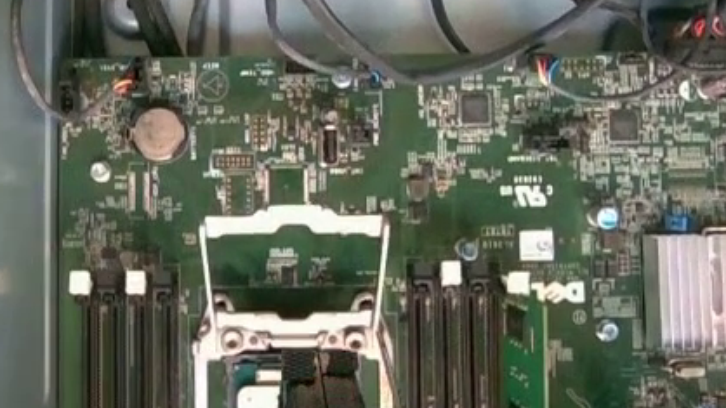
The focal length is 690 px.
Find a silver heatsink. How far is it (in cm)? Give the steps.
Location: (711, 297)
Edge pixels: (708, 235), (713, 347)
Size in pixels = sqrt((713 - 708)^2 + (347 - 235)^2) = 112 px
Actual size ≈ 4.2 cm
Depth = focal length * actual size / size in pixels = 690 * 4.2 / 112 = 25.9 cm
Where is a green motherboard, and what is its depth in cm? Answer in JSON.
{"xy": [537, 214], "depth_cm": 26.6}
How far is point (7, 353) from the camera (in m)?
0.22
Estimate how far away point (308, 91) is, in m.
0.27
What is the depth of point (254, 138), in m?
0.27
